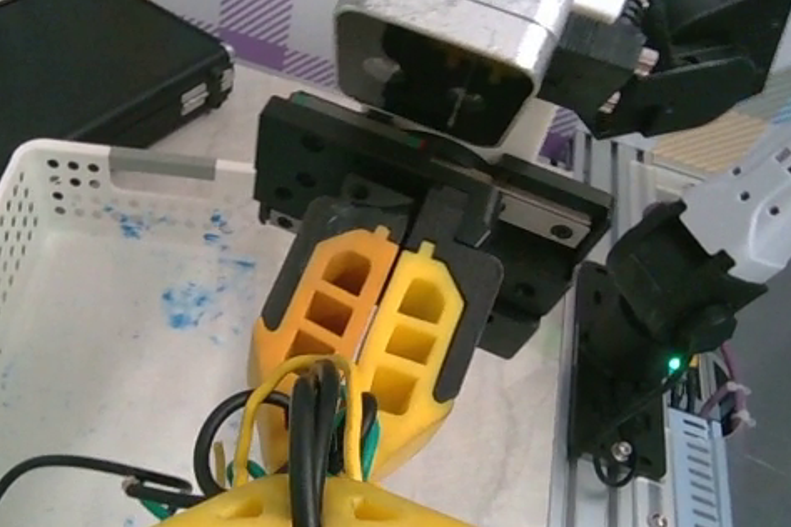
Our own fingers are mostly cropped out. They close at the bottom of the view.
To be in line with the grey strip at <125, 159>, the fingertips should slide 13.2 centimetres to the left.
The side-to-side move that centers the gripper on the white basket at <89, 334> is 15.7 centimetres to the left.
The fingertips would come level with the grey strip at <125, 159> after a forward move of 40.7 centimetres.
